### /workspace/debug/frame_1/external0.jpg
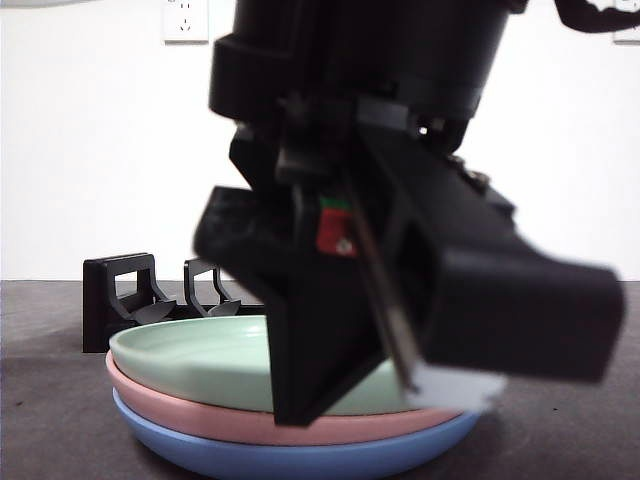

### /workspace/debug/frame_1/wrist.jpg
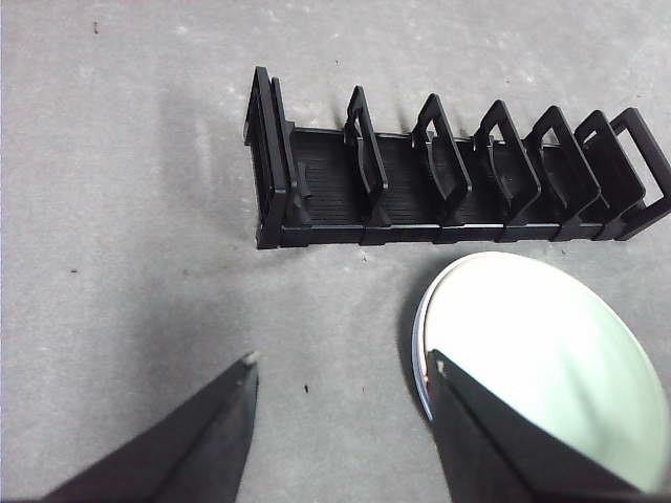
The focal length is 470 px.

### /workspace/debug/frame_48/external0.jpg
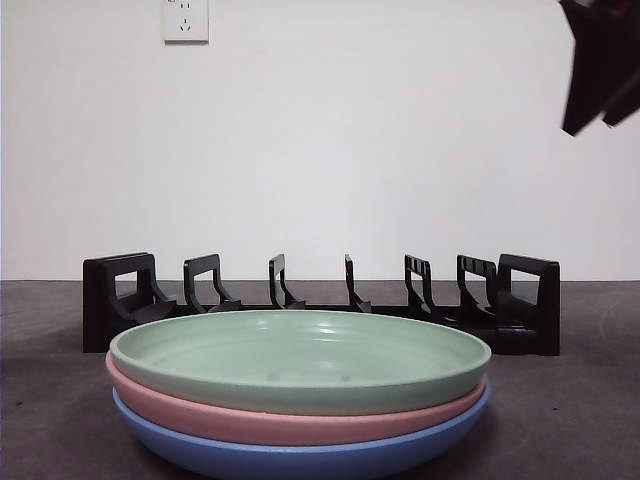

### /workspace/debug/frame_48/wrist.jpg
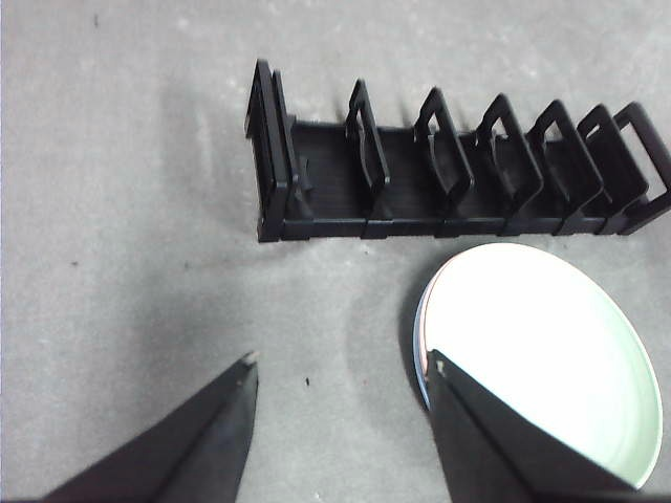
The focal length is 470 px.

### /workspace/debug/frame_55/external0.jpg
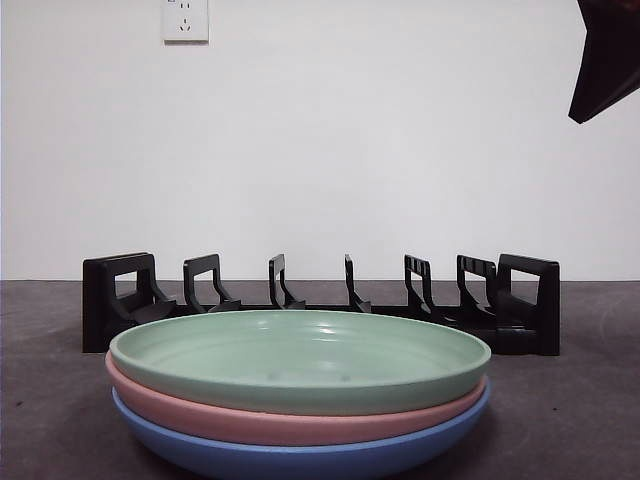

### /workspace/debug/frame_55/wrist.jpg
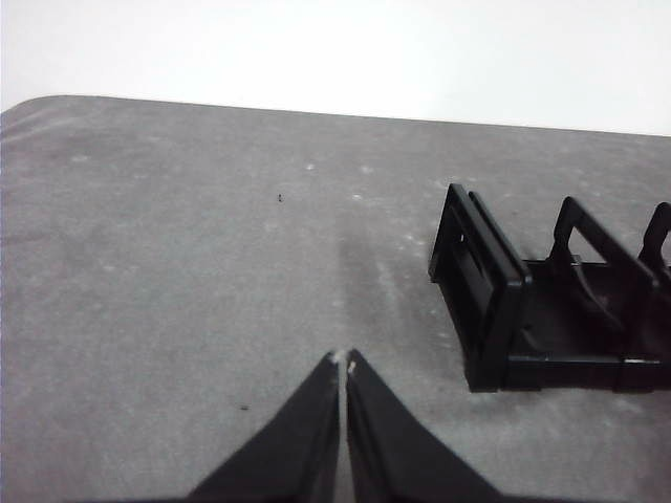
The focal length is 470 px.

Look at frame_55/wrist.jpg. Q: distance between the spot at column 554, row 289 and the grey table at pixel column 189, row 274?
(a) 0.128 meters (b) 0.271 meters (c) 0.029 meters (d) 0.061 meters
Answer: b
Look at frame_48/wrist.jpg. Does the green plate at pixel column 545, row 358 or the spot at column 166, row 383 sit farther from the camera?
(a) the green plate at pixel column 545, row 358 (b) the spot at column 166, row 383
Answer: a
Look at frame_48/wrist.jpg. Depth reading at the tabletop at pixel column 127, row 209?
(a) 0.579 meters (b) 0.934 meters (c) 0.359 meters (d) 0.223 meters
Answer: c
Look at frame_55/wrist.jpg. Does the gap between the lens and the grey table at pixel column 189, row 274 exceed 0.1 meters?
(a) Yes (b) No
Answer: a
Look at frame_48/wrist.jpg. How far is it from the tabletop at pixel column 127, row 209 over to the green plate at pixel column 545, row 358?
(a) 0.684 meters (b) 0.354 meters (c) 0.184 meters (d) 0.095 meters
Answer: b
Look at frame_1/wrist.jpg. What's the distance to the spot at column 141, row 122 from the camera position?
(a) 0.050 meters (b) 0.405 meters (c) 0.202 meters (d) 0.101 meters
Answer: b
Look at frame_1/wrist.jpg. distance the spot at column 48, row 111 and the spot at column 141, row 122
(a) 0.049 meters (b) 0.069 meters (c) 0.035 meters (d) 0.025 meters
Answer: b
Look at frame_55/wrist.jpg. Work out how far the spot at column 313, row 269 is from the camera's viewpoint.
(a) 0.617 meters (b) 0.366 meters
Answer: b
